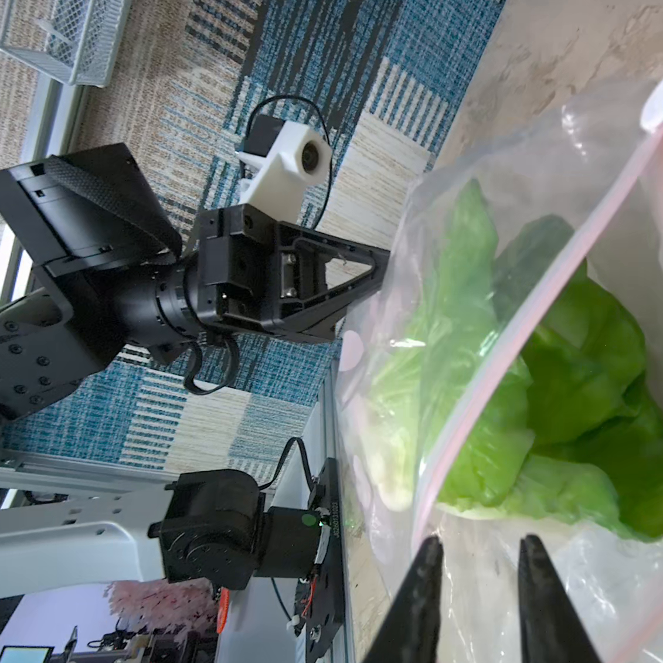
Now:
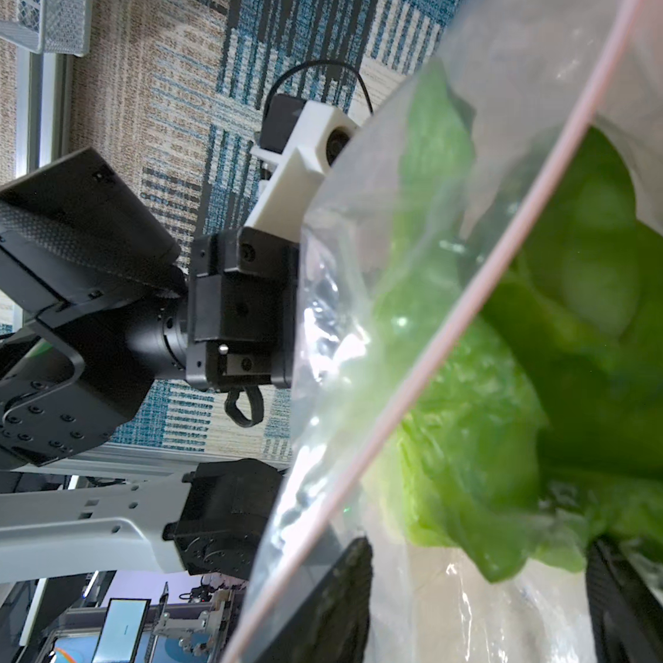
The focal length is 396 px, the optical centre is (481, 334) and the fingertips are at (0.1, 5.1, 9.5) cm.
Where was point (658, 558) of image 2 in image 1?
[589, 502]
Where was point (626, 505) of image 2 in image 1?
[572, 478]
